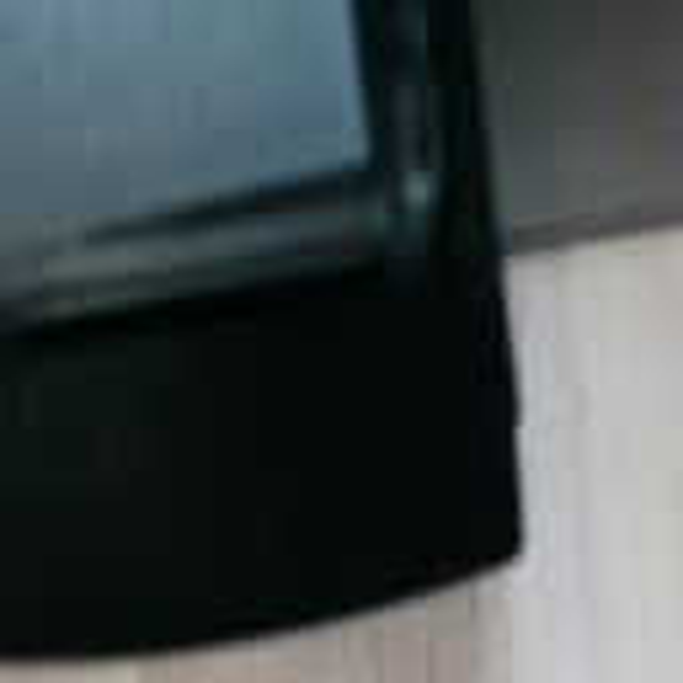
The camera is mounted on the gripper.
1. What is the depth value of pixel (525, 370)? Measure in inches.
7.2 in
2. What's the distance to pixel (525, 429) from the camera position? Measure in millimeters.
181 mm
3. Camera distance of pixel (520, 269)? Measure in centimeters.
18.5 cm
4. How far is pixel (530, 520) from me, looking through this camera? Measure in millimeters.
179 mm
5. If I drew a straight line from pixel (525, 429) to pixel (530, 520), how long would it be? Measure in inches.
0.7 in
